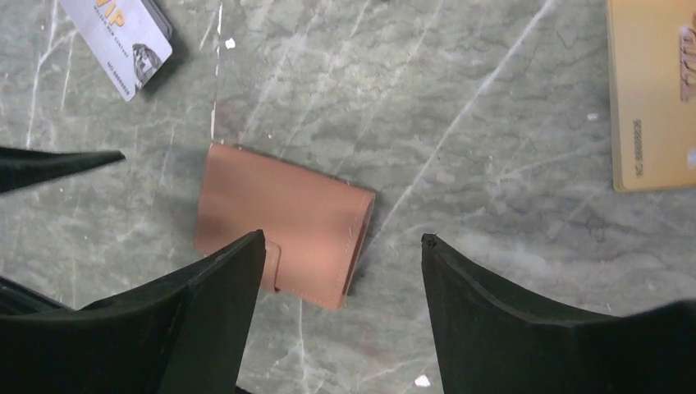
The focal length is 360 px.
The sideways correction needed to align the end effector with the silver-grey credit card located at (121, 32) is 14.4cm left.
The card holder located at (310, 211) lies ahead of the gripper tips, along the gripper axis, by 4.2cm.
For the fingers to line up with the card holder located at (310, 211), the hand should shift 1.9cm left.
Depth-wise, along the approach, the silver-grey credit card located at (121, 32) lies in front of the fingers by 14.2cm.
